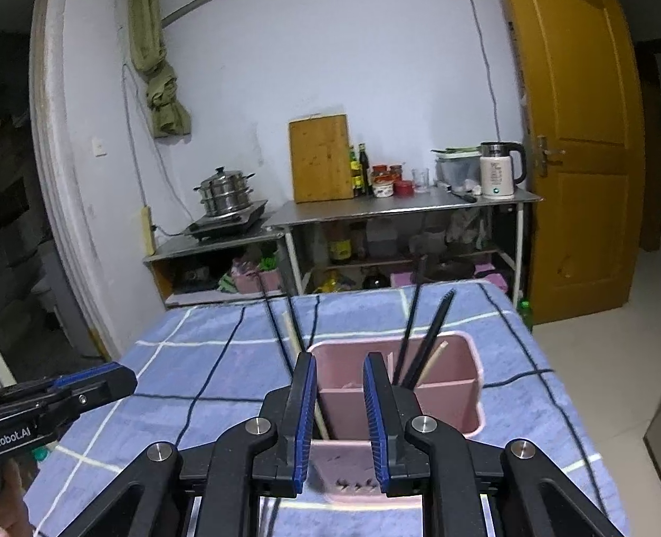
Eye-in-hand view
- viewer distance to the point at column 352, row 284: 1.77 metres
- more distant: the point at column 69, row 391 or the tablecloth @ column 525, row 382: the tablecloth @ column 525, row 382
- more remote of the point at column 453, row 228 and the point at column 505, row 329: the point at column 453, row 228
